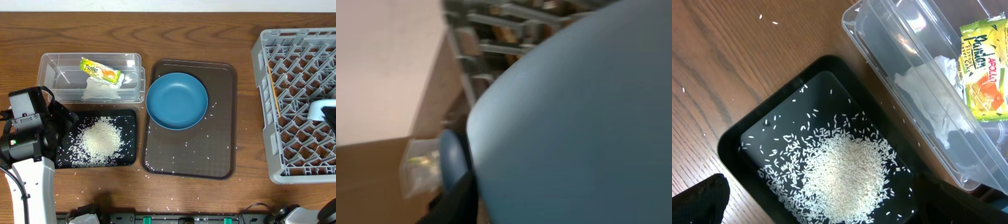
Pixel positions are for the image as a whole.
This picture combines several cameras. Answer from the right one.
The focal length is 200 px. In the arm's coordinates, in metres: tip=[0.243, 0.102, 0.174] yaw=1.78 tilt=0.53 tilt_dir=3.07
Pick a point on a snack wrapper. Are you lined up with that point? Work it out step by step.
Snack wrapper: at (987, 68)
Going straight down, the gripper lands at: (796, 143)
Gap right in the image: about 0.238 m
Gap up in the image: about 0.099 m
Image right, in the arm's axes = (cos(yaw), sin(yaw)) = (cos(1.78), sin(1.78)) = (-0.208, 0.978)
Image up, in the arm's axes = (-sin(yaw), cos(yaw)) = (-0.978, -0.208)
Move = gap right * image right + gap up * image up = 0.238 * (-0.208, 0.978) + 0.099 * (-0.978, -0.208) = (-0.146, 0.212) m
Goal = tip + move = (0.243, 0.102) + (-0.146, 0.212) = (0.097, 0.314) m
Distance to move = sqrt((-0.146)^2 + 0.212^2) = 0.257 m
Lined up (within 0.02 m)? 0.257 >= 0.02, so no
